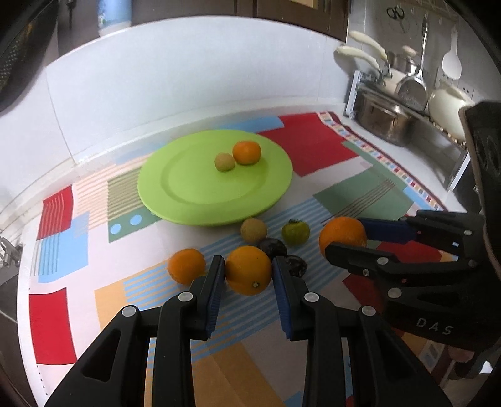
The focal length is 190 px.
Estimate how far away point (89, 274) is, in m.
0.16
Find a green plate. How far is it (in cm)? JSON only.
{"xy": [187, 194], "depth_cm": 23.6}
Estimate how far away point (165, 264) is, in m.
0.18
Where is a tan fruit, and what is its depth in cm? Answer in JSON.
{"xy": [253, 230], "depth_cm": 18.4}
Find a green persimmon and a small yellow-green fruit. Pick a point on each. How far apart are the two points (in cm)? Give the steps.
Green persimmon: at (295, 232), depth ~ 18.3 cm
Small yellow-green fruit: at (224, 162), depth ~ 25.7 cm
Gap in the image plane ~ 11.8 cm
Depth gap = 25.7 - 18.3 = 7.4 cm
Total distance = sqrt(gap in the image plane**2 + depth gap**2) = sqrt(11.8**2 + 7.4**2) = 13.9 cm
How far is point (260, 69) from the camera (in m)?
0.31
